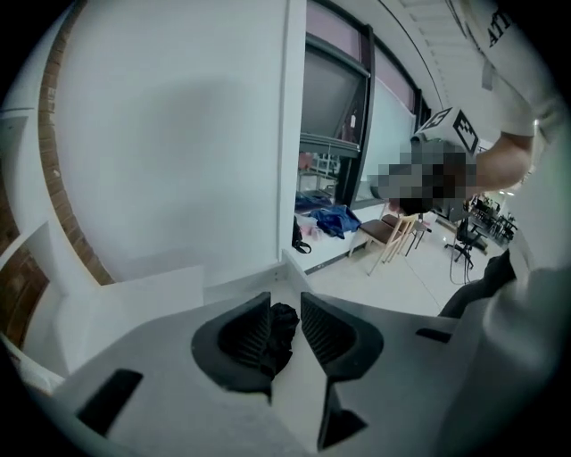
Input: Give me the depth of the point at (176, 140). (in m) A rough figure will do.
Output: 0.36
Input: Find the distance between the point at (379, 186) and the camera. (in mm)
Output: 141
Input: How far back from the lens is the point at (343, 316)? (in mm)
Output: 62
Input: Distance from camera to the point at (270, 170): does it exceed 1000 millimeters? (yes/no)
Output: no
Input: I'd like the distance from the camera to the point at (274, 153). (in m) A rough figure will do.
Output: 0.56
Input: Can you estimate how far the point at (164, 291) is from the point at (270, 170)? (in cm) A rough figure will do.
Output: 59
